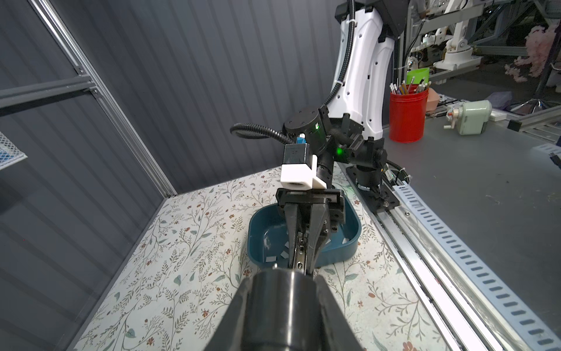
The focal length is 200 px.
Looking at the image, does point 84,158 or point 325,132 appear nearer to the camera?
point 325,132

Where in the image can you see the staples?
[271, 259]

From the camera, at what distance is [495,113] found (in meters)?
0.64

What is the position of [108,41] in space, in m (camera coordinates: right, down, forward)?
(-0.539, -0.393, 0.615)

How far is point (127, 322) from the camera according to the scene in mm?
439

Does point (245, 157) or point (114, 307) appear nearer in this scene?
point (114, 307)

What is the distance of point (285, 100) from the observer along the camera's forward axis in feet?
2.42

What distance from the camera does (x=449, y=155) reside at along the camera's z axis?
1.900ft

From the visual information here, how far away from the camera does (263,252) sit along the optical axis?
479 millimetres

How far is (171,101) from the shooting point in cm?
71.5

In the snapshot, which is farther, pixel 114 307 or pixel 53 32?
pixel 53 32

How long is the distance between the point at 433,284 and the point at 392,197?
0.667ft

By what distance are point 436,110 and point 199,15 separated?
0.92 m

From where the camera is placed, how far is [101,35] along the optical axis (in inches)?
23.90

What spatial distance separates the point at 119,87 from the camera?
682 mm

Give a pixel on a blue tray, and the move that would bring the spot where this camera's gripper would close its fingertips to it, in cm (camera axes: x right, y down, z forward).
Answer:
(334, 252), offset (10.4, 8.8, 28.7)

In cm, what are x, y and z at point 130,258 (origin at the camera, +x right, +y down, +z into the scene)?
(-46.2, 23.7, 60.3)

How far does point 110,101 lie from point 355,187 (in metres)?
0.87

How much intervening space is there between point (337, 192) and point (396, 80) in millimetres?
653
